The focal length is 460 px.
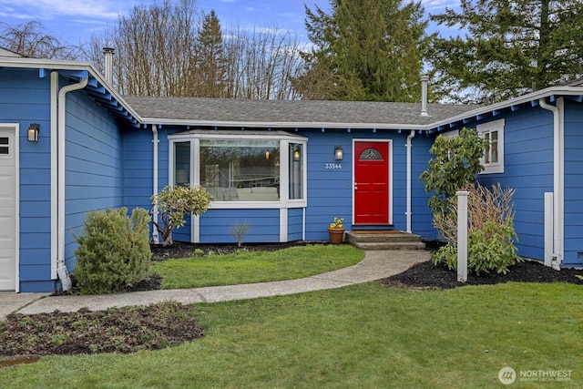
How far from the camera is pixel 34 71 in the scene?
518cm

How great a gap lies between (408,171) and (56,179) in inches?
278

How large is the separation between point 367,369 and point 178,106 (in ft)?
28.1

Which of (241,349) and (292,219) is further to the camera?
(292,219)

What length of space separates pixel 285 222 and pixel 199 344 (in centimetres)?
587

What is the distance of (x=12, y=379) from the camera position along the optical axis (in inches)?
111

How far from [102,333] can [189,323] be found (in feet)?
2.34

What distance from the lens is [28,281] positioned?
5.25 metres

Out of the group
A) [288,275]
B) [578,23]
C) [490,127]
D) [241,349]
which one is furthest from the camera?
[578,23]

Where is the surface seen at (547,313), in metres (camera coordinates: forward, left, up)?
(4.27, -2.41, -1.12)

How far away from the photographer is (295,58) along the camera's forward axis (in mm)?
19234

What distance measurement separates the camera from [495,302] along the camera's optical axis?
468 cm

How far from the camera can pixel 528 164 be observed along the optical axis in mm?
7180

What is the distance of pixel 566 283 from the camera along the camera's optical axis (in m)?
5.59

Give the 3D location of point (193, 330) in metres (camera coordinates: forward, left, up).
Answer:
(3.84, 0.83, -1.15)

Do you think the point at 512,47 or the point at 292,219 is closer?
the point at 292,219

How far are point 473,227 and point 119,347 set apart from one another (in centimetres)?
529

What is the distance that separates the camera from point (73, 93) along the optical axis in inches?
226

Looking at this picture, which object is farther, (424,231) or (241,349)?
(424,231)

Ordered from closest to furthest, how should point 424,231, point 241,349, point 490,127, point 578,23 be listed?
point 241,349 → point 490,127 → point 424,231 → point 578,23

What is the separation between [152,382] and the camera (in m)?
2.80

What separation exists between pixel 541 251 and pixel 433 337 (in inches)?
163

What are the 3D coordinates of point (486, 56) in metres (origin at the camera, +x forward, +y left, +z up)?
(18.14, -7.79, 5.52)
